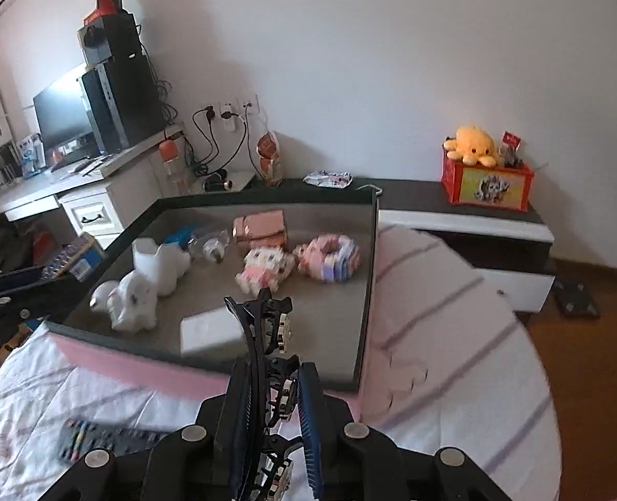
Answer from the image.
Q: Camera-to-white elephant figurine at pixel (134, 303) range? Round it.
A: 0.24 m
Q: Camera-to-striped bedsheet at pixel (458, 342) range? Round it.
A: 0.22 m
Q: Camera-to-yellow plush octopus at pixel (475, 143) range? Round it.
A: 0.92 m
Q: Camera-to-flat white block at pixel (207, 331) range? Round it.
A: 0.23 m
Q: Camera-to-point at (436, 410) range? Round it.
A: 0.18 m
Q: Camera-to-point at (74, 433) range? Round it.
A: 0.17 m
